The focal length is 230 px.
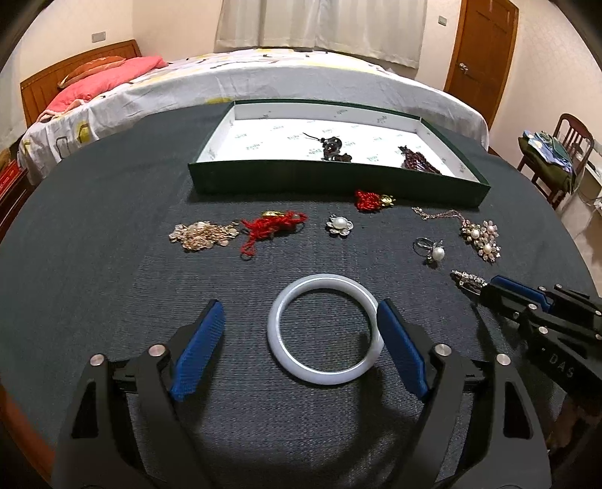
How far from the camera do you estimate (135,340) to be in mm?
111

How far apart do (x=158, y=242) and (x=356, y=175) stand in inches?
6.95

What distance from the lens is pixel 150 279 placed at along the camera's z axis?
141 mm

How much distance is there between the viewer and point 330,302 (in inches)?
5.60

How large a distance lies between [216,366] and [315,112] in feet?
1.189

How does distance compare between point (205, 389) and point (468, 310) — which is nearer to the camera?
point (205, 389)

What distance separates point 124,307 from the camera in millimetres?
123

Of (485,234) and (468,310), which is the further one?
(485,234)

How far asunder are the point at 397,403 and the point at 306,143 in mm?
284

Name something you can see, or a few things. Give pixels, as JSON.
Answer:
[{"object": "white bangle", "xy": [323, 334]}]

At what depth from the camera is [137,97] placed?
1.487ft

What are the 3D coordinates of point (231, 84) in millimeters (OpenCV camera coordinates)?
(-178, -408, 474)

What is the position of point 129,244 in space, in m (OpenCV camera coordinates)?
(-0.147, 0.001, 0.159)

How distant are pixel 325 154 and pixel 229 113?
17.0cm

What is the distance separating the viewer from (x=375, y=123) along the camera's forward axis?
34.5 centimetres

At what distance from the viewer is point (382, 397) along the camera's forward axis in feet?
0.338

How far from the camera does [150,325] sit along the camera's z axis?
0.119 metres

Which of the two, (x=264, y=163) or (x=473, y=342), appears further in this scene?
(x=264, y=163)
